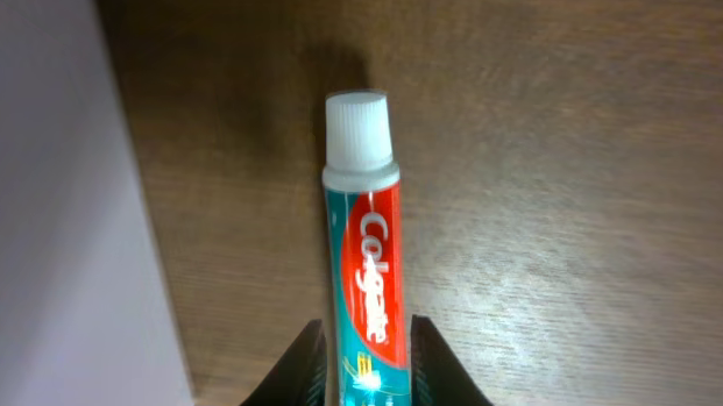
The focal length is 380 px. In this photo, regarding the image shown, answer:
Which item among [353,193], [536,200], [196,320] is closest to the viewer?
[353,193]

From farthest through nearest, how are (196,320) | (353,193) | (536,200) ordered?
(196,320)
(536,200)
(353,193)

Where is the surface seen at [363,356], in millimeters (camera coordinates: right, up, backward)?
(1, -42, -104)

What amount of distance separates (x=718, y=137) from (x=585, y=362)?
3.59 inches

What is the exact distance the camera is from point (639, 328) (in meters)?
0.140

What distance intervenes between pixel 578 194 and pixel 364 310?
77 millimetres

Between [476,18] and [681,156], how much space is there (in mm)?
77

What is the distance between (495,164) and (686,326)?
9.9cm

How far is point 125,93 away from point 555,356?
178mm

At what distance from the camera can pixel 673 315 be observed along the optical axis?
137 millimetres

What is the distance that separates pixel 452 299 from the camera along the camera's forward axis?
0.138m

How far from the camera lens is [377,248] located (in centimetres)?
9.9

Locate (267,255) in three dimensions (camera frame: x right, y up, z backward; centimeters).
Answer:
(-3.3, -1.9, -13.4)

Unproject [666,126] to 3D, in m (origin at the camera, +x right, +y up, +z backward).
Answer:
(0.090, 0.023, -0.111)

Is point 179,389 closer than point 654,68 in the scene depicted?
No

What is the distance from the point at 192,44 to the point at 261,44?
2.0 centimetres

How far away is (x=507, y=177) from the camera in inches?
4.69

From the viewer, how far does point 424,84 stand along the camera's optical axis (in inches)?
4.29

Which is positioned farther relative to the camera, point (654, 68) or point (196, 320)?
point (196, 320)

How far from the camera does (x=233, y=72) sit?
4.31 inches

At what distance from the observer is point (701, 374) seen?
0.484 ft

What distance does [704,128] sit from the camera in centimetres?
11.1
